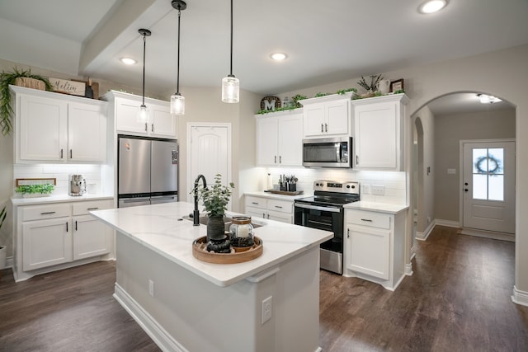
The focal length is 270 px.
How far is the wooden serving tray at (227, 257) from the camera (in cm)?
136.1
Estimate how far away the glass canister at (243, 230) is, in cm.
152.4
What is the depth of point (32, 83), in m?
3.250
